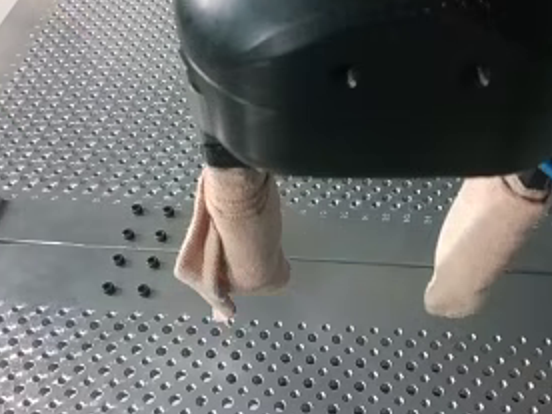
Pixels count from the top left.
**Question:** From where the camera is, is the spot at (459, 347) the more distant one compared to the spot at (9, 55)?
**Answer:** Nope

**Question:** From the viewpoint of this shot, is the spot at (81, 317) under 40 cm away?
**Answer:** Nope

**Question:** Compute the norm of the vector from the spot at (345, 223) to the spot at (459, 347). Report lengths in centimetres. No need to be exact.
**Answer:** 16

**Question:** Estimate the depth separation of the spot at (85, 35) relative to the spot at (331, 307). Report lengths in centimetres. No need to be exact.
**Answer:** 28

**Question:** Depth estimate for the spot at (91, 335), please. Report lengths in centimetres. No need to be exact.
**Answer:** 51

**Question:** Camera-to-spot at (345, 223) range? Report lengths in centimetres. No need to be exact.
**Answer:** 57

